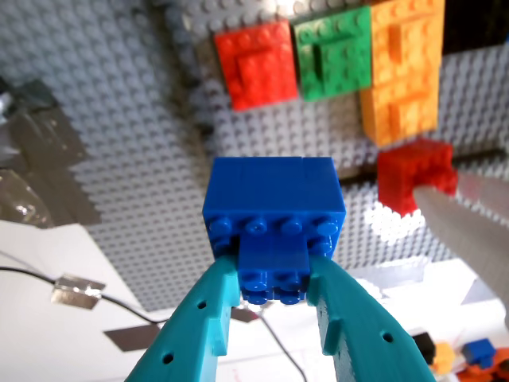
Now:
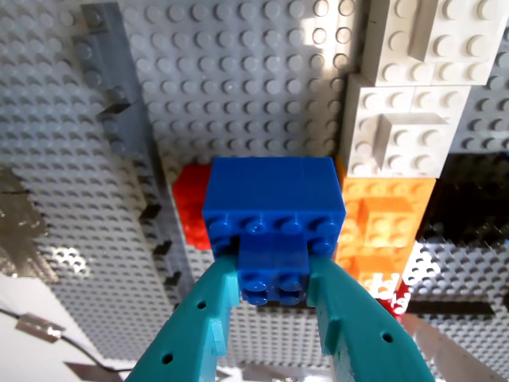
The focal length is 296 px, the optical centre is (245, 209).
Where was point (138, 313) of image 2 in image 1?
[180, 240]
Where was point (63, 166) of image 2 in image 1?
[95, 63]
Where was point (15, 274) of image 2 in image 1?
[48, 226]
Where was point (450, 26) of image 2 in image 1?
out of view
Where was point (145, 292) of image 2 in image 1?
[185, 210]
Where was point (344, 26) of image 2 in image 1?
out of view
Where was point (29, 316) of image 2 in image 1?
[65, 278]
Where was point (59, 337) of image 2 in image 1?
[99, 297]
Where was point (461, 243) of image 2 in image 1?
on the gripper
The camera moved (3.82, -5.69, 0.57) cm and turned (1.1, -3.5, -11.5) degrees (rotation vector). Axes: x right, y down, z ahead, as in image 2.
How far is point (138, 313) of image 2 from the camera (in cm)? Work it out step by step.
In image 1: (180, 240)
Lens distortion: small
Without the rotation = (180, 240) rotated by (-1.1, 3.5, 11.5) degrees = (193, 234)
Parallax in y = 234 − 313 = -79 px
Pixels from centre = 234 − 209 = 25 px
Depth = (focal length × move down − pixels from centre × move ahead) / parallax = (296 × (-5.69) − 25 × 0.57) / (-79) = (-1684.24 − 14.25) / (-79) = -1698.49 / (-79) = 21.5 cm
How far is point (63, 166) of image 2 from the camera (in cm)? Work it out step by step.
In image 1: (95, 63)
Lens distortion: small
Without the rotation = (95, 63) rotated by (-1.1, 3.5, 11.5) degrees = (148, 49)
Parallax in y = 49 − 166 = -117 px
Pixels from centre = 49 − 209 = -160 px
Depth = (focal length × move down − pixels from centre × move ahead) / parallax = (296 × (-5.69) − (-160) × 0.57) / (-117) = (-1684.24 − (-91.2)) / (-117) = -1593.04 / (-117) = 13.6 cm
